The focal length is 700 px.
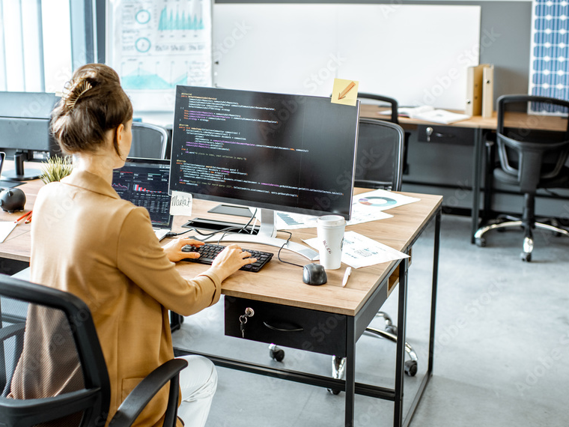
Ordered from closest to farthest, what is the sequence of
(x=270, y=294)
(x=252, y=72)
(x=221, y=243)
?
(x=270, y=294), (x=221, y=243), (x=252, y=72)

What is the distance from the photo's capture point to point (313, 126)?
211 cm

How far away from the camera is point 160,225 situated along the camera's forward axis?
7.61ft

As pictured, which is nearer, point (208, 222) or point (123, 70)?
point (208, 222)

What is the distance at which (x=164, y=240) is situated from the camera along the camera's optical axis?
225cm

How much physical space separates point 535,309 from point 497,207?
5.64ft

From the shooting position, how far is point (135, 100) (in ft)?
16.4

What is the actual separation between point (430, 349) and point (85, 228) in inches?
71.2

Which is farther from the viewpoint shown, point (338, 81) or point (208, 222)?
point (208, 222)

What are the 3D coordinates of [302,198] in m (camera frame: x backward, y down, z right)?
(-2.16, -0.05, 0.05)

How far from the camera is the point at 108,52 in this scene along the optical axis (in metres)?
5.01

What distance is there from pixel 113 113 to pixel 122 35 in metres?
3.61

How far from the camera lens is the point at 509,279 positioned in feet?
12.8

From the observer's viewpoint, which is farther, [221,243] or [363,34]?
[363,34]

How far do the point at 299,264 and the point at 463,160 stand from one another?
330 cm

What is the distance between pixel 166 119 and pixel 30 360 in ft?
12.6

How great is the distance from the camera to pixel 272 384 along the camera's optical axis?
2801mm

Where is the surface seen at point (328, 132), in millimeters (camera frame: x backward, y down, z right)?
(-2103, -242, 131)

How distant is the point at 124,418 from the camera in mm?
1383

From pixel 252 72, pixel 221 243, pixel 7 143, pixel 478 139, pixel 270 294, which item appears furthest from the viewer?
pixel 252 72

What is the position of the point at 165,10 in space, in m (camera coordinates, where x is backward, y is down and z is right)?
(-4.88, -1.44, -0.84)

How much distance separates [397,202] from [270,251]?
2.43 feet

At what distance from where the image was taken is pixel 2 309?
1358 mm
